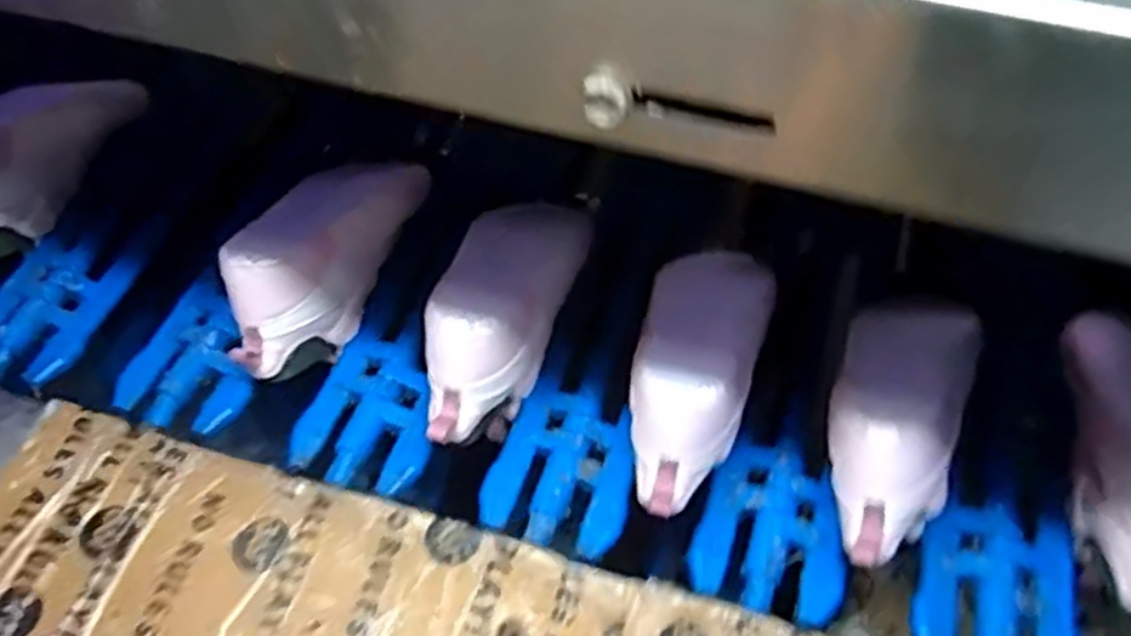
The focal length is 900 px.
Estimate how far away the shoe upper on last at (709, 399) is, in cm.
58.7
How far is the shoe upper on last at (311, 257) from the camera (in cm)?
65.7
